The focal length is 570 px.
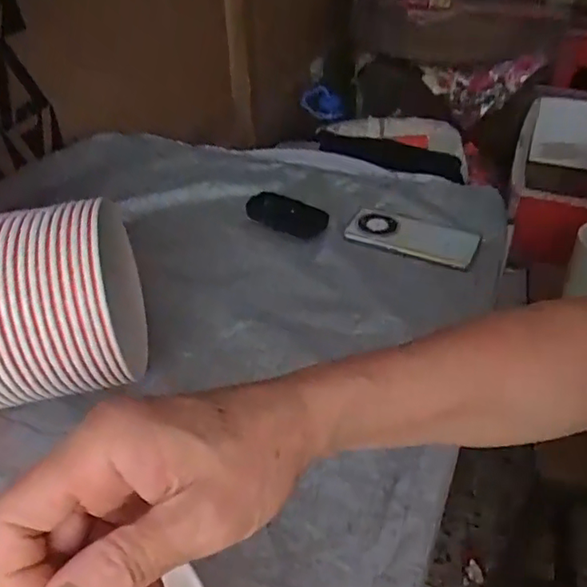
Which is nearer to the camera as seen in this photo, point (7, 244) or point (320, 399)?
point (320, 399)

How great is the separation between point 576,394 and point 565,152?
5.423 feet

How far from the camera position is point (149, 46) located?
1199 millimetres

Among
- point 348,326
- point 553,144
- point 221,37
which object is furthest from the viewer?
point 553,144

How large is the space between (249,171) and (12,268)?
0.455 m

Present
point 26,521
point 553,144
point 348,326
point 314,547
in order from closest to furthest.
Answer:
1. point 26,521
2. point 314,547
3. point 348,326
4. point 553,144

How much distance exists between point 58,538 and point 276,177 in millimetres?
669

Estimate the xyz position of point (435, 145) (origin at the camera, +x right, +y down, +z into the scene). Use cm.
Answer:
(29.9, -31.3, 120.7)

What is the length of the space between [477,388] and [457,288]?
36.7cm

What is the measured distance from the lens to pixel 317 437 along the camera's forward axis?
0.786 ft

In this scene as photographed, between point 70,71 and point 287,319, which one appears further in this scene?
point 70,71

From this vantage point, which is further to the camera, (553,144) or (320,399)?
(553,144)

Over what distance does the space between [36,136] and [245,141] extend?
0.580 m

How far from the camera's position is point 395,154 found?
47.25 inches

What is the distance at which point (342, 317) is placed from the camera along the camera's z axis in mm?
603

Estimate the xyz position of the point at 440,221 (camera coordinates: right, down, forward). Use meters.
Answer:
(0.196, -0.096, 0.765)

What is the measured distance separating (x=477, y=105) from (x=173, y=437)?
4.880 ft

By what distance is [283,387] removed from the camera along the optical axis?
0.242 metres

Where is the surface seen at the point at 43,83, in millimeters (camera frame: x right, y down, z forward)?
(-616, -518, 1411)

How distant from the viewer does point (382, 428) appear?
277 mm

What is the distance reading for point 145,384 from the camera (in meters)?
0.561

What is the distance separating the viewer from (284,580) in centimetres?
40.7

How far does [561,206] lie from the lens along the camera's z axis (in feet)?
4.052
